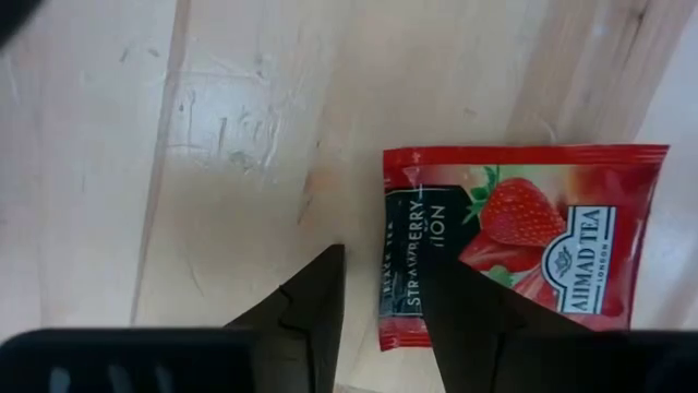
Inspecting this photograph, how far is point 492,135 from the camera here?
0.280 feet

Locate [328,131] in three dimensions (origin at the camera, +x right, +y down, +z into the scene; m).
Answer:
(-0.005, -0.016, 0.085)

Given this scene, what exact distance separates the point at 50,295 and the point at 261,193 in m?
0.067

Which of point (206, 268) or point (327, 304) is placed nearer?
point (327, 304)

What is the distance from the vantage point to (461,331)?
7.3cm

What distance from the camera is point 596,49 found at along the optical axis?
0.081m

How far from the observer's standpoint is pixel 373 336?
102 millimetres

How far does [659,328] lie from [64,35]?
0.168 metres

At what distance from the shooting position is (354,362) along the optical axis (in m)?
0.105

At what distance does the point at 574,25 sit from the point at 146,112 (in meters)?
0.101

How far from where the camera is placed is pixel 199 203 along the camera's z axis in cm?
9.0

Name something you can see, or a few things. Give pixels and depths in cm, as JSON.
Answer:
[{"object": "red tea sachet", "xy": [513, 242], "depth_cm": 9.0}]

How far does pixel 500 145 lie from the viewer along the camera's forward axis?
0.086 m

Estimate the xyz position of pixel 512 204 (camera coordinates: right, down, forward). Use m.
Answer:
(0.040, 0.001, 0.088)

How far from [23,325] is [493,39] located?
14.6 cm

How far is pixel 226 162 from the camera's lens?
8.7 cm
